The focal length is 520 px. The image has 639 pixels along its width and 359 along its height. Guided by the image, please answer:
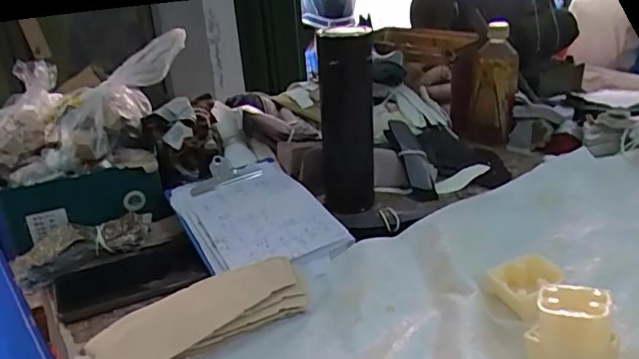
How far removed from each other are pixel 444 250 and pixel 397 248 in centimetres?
5.0

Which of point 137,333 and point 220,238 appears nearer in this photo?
point 137,333

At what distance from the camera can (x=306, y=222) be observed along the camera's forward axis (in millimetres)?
591

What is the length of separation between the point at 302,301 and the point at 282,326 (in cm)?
2.9

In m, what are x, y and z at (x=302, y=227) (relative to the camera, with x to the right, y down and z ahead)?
(-0.019, 0.054, 0.583)

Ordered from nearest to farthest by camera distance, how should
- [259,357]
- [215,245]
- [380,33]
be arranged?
[259,357]
[215,245]
[380,33]

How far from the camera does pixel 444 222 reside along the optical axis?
2.004ft

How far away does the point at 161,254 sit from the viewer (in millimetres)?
611

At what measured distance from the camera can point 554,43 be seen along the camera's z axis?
3.314ft

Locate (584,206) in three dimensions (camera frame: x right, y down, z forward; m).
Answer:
(0.323, 0.032, 0.637)

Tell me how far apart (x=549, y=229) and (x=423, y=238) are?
0.496 feet

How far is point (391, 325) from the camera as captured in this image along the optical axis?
46.8 cm

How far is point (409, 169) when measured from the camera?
74.9 cm

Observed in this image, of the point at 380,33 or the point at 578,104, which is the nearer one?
the point at 578,104

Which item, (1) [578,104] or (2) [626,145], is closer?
(2) [626,145]

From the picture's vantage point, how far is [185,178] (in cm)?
65.0

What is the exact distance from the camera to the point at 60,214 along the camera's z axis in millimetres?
585

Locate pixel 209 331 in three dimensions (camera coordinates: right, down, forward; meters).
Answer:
(-0.091, 0.125, 0.431)

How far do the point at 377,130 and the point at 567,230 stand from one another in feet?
1.135

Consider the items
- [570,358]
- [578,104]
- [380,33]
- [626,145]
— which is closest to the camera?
[570,358]

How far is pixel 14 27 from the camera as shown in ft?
5.787

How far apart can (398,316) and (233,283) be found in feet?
0.508

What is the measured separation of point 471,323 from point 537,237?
0.196 m
